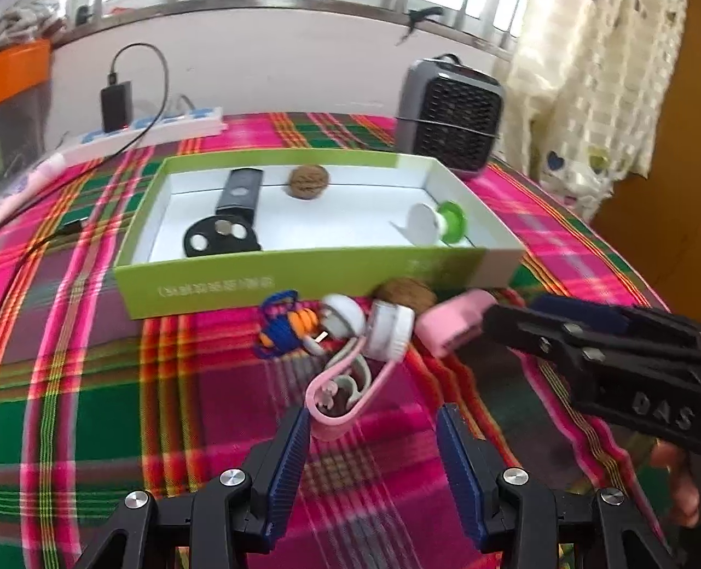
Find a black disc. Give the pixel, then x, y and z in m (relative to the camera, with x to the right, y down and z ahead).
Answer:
(220,236), at (-0.074, -0.028, 0.180)

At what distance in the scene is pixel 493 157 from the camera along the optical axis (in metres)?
0.50

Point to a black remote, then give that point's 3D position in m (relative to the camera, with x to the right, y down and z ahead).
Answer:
(239, 191), at (-0.076, -0.065, 0.217)

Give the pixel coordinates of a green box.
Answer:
(285, 279)

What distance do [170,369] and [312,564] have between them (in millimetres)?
104

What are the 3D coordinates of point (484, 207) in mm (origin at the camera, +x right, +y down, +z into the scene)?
(99, -60, 236)

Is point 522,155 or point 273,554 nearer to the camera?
point 273,554

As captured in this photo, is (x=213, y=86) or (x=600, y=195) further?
(x=600, y=195)

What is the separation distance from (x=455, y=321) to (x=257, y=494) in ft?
0.40

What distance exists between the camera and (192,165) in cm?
24.0

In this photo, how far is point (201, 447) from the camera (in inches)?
4.46

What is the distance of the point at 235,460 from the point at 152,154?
1.187 ft

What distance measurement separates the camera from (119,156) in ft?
1.07

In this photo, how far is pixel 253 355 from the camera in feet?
0.49

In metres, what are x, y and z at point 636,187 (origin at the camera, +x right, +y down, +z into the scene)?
(0.853, -0.333, 0.720)

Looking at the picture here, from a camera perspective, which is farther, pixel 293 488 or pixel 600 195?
pixel 600 195

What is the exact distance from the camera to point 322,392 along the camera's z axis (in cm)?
12.1

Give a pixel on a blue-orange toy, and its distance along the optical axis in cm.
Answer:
(285, 327), 14.3 cm

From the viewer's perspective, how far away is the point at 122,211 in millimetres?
229

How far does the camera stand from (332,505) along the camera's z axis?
104mm

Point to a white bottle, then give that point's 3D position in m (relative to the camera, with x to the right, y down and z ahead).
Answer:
[388, 329], at (0.016, 0.019, 0.139)

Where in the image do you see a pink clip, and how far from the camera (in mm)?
(455, 318), 158 mm

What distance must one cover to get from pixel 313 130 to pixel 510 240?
33.4 centimetres
